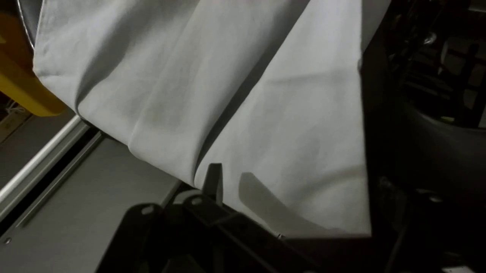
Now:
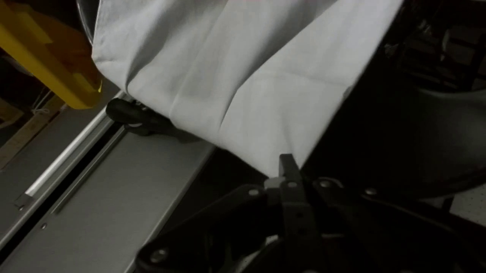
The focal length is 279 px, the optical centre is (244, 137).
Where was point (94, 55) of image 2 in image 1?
[36, 69]
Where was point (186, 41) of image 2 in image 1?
[152, 51]
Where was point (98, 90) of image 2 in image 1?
hidden
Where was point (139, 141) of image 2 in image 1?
[117, 146]
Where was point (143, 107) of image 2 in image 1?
hidden
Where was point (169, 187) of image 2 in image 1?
[149, 199]
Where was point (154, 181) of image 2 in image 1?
[133, 191]
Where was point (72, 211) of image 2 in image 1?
[43, 224]
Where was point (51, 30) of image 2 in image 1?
[5, 29]
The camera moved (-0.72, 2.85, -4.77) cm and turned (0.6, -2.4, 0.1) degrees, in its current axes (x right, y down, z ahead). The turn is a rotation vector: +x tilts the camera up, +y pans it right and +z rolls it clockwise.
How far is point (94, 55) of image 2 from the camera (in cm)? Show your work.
Same point in image 1: (36, 69)
Lens distortion: small
With the camera's turn undone = (36, 69) rotated by (-0.6, 2.4, -0.1) degrees = (54, 74)
Parallax in x = 54 - 94 = -40 px
Pixels from centre = 54 - 244 = -190 px
Depth = (focal length * move right - pixels from centre * move ahead) / parallax = (279 * (-0.72) - (-190) * (-4.77)) / (-40) = (-200.88 - 906.3) / (-40) = -1107.18 / (-40) = 27.7 cm
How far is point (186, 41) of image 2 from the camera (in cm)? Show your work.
Same point in image 1: (152, 51)
Lens distortion: small
With the camera's turn undone = (152, 51) rotated by (-0.6, 2.4, -0.1) degrees = (165, 55)
Parallax in x = 165 - 186 = -21 px
Pixels from centre = 165 - 244 = -79 px
Depth = (focal length * move right - pixels from centre * move ahead) / parallax = (279 * (-0.72) - (-79) * (-4.77)) / (-21) = (-200.88 - 376.83) / (-21) = -577.71 / (-21) = 27.5 cm
